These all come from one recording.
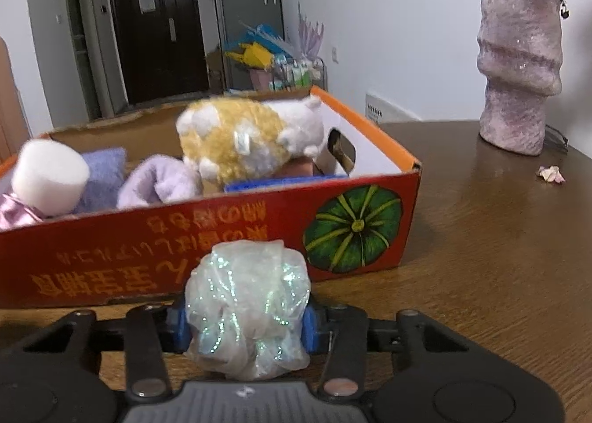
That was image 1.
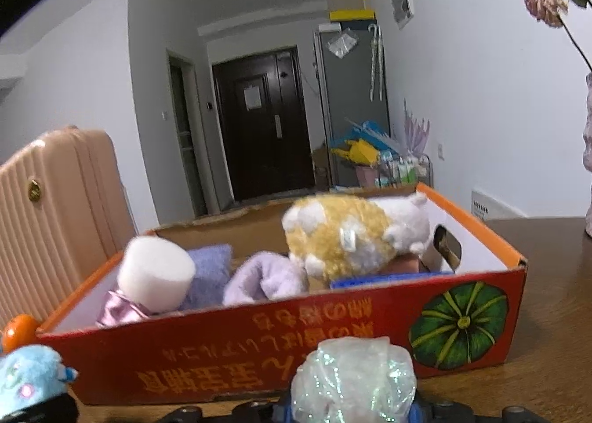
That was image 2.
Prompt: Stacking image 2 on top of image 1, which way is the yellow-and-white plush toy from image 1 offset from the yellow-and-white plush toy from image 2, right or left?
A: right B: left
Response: B

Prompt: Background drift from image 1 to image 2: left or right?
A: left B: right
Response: B

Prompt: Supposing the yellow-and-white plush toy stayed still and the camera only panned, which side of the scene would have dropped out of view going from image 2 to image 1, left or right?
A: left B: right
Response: A

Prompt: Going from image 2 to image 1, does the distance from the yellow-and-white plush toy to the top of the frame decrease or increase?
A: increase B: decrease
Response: B

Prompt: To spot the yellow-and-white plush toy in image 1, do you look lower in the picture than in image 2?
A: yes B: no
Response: B

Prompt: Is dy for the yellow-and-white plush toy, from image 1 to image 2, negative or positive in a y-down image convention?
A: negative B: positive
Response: B

